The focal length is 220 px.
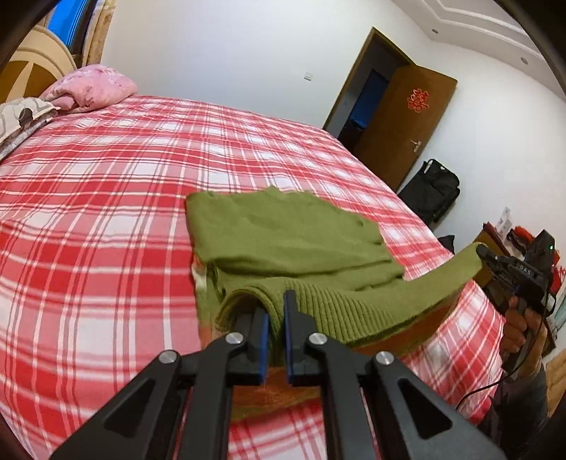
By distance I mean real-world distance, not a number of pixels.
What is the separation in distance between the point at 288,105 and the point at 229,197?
2042 millimetres

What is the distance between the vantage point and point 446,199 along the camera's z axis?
1609mm

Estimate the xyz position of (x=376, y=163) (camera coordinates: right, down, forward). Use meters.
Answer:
(1.326, -1.027, 2.512)

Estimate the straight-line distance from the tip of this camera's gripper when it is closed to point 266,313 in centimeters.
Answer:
3.4

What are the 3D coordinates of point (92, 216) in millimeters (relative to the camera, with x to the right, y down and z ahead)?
(-277, -37, 236)

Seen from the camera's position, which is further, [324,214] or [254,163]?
[254,163]

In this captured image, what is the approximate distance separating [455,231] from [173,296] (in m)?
2.395

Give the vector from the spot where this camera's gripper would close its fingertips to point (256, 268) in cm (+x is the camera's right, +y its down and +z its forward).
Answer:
(-2.5, 0.0, 14.0)

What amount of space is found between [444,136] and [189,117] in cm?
251.5

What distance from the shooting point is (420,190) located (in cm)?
190.3

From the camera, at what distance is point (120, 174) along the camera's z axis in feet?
1.057

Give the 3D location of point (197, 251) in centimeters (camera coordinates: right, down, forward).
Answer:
(-9.8, 1.3, 25.5)

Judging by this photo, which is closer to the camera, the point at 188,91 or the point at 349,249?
the point at 349,249

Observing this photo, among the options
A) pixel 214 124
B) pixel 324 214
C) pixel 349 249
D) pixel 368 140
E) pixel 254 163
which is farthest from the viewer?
pixel 368 140

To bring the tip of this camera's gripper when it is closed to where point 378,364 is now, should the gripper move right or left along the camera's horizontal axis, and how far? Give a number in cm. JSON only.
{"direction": "right", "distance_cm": 3.6}

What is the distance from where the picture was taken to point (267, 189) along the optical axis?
0.448 metres

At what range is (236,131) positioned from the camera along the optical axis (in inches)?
28.69

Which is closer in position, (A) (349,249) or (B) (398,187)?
(A) (349,249)

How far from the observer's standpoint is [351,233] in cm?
43.6

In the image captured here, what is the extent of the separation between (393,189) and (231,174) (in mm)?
2430

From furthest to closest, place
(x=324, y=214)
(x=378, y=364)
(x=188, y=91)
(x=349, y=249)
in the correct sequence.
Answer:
(x=188, y=91), (x=324, y=214), (x=349, y=249), (x=378, y=364)

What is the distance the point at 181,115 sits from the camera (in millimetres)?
693

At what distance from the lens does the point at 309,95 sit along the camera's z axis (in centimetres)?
191.3

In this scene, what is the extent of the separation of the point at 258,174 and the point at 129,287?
0.400 metres

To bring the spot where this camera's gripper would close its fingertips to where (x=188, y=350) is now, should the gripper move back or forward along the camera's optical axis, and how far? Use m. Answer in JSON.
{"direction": "forward", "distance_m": 0.048}

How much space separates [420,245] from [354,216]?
29.0 centimetres

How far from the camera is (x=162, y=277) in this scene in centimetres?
22.6
